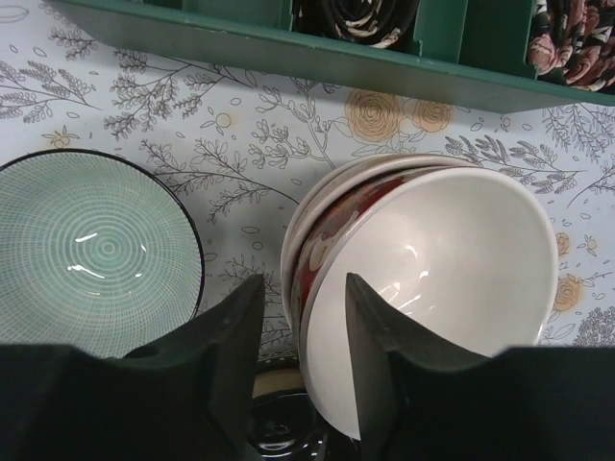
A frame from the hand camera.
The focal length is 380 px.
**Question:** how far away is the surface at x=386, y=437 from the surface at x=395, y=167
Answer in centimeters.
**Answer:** It's about 9.9 cm.

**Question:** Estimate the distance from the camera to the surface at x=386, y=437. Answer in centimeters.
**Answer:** Its depth is about 6.9 cm.

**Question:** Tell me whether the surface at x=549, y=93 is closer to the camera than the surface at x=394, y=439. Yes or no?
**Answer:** no

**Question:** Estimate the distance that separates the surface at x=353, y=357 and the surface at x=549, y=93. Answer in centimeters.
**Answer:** They're about 15.7 cm apart.

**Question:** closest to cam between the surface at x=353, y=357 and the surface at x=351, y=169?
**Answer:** It looks like the surface at x=353, y=357 is nearer.

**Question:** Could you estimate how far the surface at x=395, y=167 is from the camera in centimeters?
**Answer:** It's about 14.3 cm away.

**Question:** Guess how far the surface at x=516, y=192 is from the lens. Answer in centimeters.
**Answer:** The camera is 13.6 cm from the surface at x=516, y=192.

